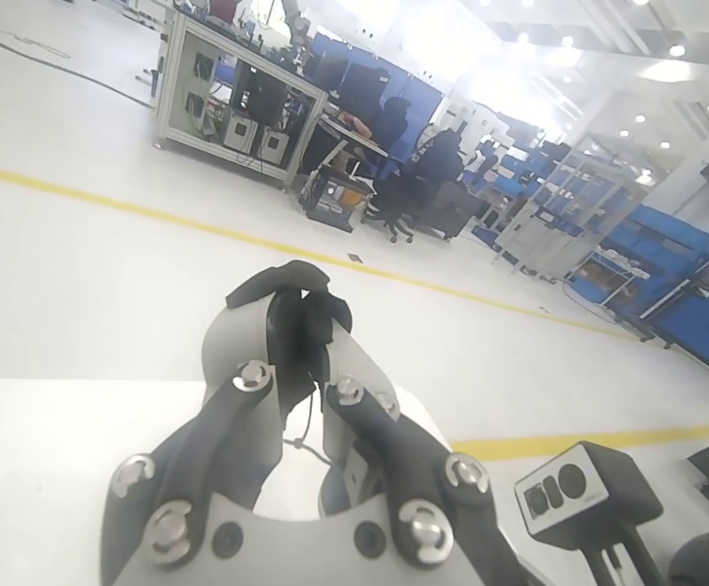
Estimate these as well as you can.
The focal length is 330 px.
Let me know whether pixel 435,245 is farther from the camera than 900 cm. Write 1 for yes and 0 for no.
0
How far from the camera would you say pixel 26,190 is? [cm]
It's roughly 140.4 cm from the lens.
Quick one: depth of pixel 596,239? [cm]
Estimated at 569.5 cm.
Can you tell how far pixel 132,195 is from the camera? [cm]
Its depth is about 184.5 cm.
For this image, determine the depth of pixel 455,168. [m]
About 3.773 m.
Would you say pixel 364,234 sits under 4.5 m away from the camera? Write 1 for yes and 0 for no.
1
